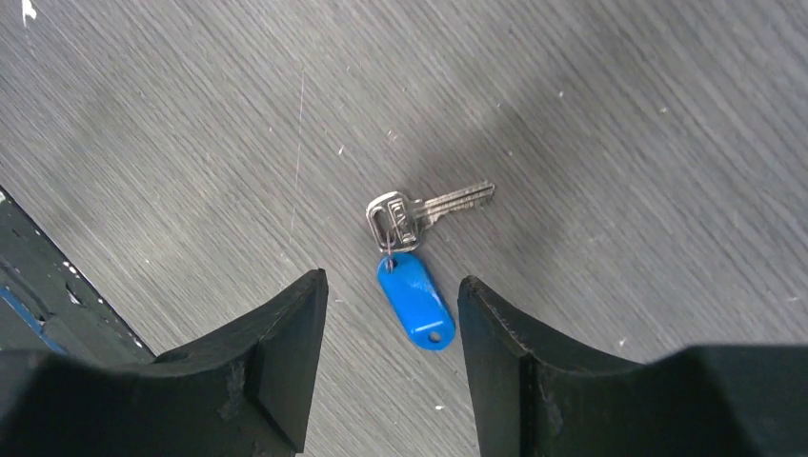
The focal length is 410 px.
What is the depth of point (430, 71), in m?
0.150
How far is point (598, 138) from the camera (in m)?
0.141
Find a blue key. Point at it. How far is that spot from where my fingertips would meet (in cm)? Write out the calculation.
Where the fingertips would meet: at (390, 283), depth ≈ 14.9 cm
Blue key: at (414, 295), depth ≈ 17.4 cm
Ahead = object depth - fingertip depth = 17.4 - 14.9 = 2.5 cm
Right of the fingertips ≈ 0.9 cm
Down from the fingertips ≈ 0.8 cm
Distance = √(ahead² + right² + down²) = √(2.5² + 0.9² + 0.8²) = 2.8 cm
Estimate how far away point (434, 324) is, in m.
0.177
